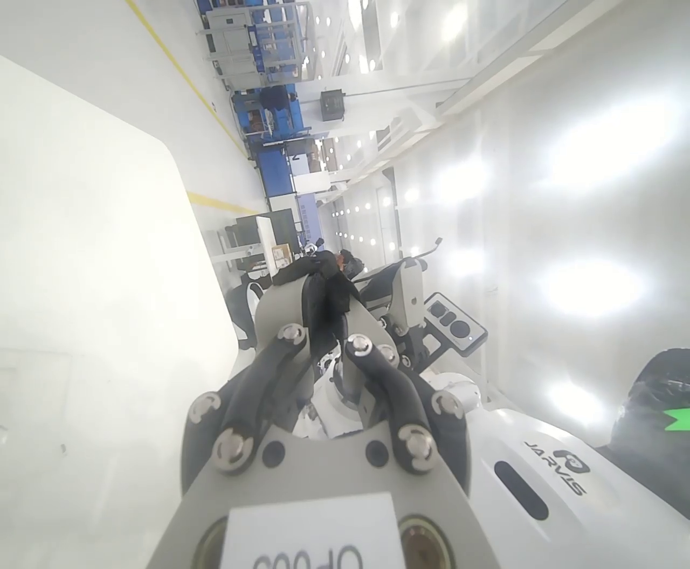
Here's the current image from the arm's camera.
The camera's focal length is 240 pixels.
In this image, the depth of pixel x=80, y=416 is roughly 25 cm.
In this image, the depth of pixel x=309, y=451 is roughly 7 cm.
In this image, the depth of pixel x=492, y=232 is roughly 444 cm.
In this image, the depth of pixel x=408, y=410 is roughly 7 cm.
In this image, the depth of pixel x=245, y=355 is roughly 276 cm.
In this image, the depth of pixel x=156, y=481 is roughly 33 cm.
